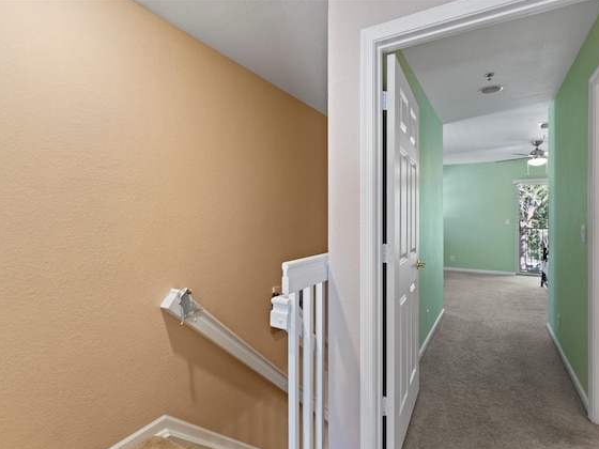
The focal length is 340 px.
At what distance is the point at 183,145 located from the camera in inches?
82.0

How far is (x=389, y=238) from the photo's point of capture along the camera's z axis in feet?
4.99

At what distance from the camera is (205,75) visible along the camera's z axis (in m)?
2.22

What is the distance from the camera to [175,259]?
2.04 meters

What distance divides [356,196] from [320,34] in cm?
118

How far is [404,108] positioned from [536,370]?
8.09ft

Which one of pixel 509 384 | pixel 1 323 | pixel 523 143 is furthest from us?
pixel 523 143

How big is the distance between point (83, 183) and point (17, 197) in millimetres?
260

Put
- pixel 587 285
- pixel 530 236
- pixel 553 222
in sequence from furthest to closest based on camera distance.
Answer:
1. pixel 530 236
2. pixel 553 222
3. pixel 587 285

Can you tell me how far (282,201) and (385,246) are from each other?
1.57m

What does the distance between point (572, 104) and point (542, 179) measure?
5.14m

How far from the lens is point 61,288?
1535 millimetres

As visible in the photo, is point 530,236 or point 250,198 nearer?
point 250,198

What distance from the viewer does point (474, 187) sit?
24.7 ft

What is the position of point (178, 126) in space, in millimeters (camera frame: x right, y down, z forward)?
(-723, -583, 2047)

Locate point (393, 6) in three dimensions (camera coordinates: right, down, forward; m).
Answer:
(0.39, -0.90, 1.41)

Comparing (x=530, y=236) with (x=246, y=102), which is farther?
(x=530, y=236)

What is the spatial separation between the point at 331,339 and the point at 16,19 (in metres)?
1.87

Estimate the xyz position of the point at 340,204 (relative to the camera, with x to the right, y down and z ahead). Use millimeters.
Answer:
(181, -87, 1497)

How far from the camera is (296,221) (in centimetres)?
317

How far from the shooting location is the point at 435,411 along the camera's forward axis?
2.25 metres

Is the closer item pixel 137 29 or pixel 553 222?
pixel 137 29

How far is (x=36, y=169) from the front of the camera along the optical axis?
1.47 meters
